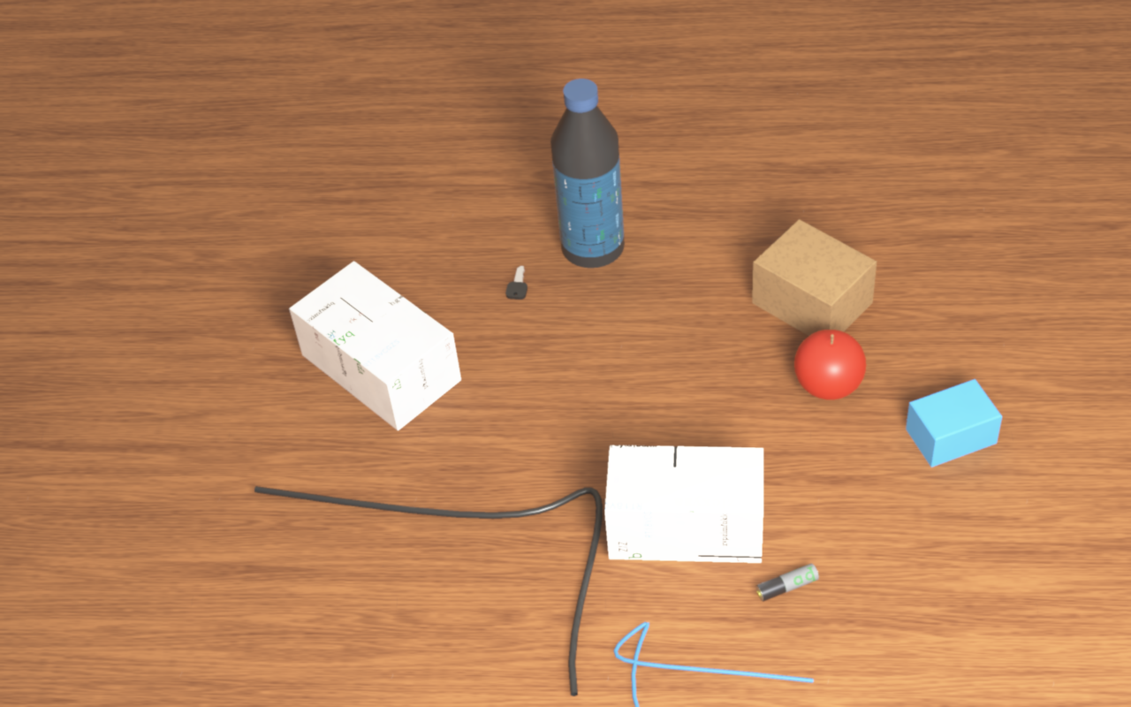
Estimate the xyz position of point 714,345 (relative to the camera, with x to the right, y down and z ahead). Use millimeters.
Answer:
(135, -8, 1572)

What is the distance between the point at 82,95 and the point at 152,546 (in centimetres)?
61.3

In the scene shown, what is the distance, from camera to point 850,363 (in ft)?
4.869

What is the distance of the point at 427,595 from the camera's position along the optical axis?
1419 millimetres

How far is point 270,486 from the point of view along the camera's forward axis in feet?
4.929

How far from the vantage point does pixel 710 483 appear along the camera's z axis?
4.545 ft

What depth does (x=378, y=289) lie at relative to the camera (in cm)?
155.5

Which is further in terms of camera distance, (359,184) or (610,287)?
(359,184)

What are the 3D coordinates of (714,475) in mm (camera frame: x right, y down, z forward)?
(120, 98, 1391)

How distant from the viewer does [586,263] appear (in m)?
1.641

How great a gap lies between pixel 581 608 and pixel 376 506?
205 mm

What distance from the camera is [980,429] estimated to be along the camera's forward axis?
1.452 m

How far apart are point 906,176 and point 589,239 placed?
329 millimetres

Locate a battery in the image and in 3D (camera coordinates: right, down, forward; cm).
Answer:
(787, 582), at (17.8, 18.4, 138.8)

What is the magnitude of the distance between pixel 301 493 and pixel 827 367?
464 millimetres

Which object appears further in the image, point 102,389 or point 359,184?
point 359,184

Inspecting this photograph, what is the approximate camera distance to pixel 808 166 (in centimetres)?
171.4

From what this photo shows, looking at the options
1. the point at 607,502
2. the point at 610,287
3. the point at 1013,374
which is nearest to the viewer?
the point at 607,502
